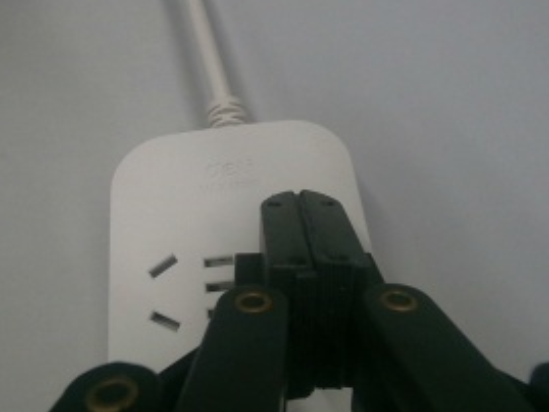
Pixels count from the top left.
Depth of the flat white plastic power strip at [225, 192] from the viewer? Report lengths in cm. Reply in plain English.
Looks like 12.0 cm.
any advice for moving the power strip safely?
Grip it by the sides of its body, keep the metal jaws out of the sockets, and don't pull on the cord.
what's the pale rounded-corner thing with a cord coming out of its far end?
It's a white power strip.
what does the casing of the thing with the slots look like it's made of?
It looks like hard, smooth plastic.
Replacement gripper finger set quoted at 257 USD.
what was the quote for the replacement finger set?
257 USD
